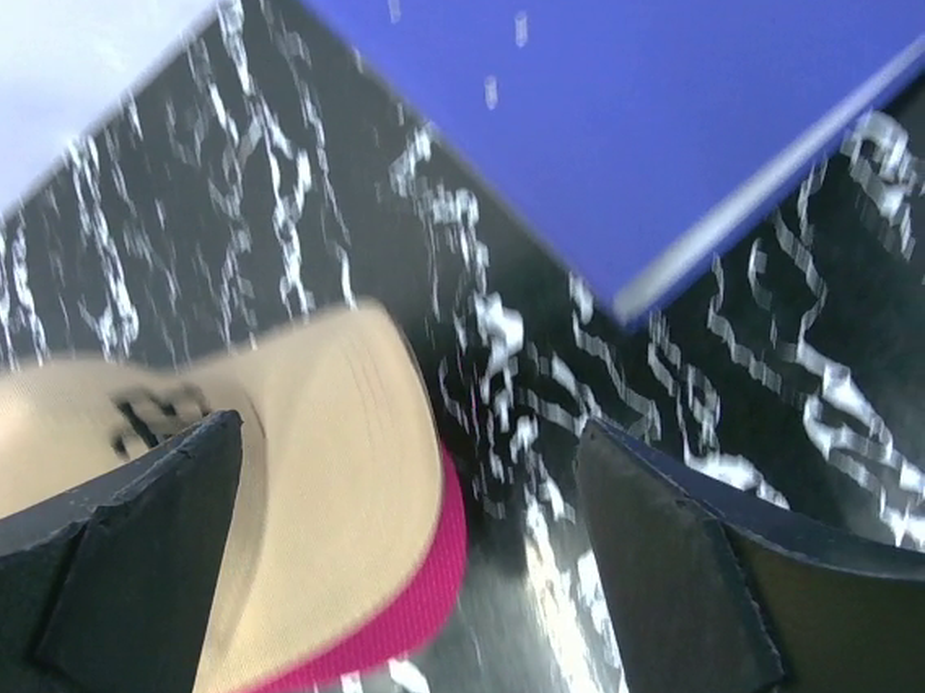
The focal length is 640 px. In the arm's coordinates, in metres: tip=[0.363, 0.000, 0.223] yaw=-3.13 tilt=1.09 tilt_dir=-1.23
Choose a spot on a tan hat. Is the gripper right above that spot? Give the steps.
Tan hat: at (336, 509)
Going straight down, the gripper lands at: (627, 429)
Gap right in the picture: about -0.082 m
Gap up in the picture: about -0.031 m
Picture right, in the arm's axes = (cos(yaw), sin(yaw)) = (cos(-3.13), sin(-3.13)) = (-1.000, -0.012)
Picture up, in the arm's axes = (-sin(yaw), cos(yaw)) = (0.012, -1.000)
Move = gap right * picture right + gap up * picture up = -0.082 * (-1.000, -0.012) + (-0.031) * (0.012, -1.000) = (0.082, 0.032) m
Goal = tip + move = (0.363, 0.000) + (0.082, 0.032) = (0.445, 0.032) m
Length of the move = sqrt(0.082^2 + 0.032^2) = 0.088 m
Lined up (within 0.02 m)? 0.088 >= 0.02, so no
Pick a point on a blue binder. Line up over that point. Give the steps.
Blue binder: at (640, 100)
Going straight down, the gripper lands at: (627, 429)
Gap right in the picture: about 0.030 m
Gap up in the picture: about 0.142 m
Picture right, in the arm's axes = (cos(yaw), sin(yaw)) = (cos(-3.13), sin(-3.13)) = (-1.000, -0.012)
Picture up, in the arm's axes = (-sin(yaw), cos(yaw)) = (0.012, -1.000)
Move = gap right * picture right + gap up * picture up = 0.030 * (-1.000, -0.012) + 0.142 * (0.012, -1.000) = (-0.028, -0.142) m
Goal = tip + move = (0.363, 0.000) + (-0.028, -0.142) = (0.335, -0.142) m
Length of the move = sqrt((-0.028)^2 + (-0.142)^2) = 0.145 m
Lined up to begin with (within 0.02 m)? 0.145 >= 0.02, so no
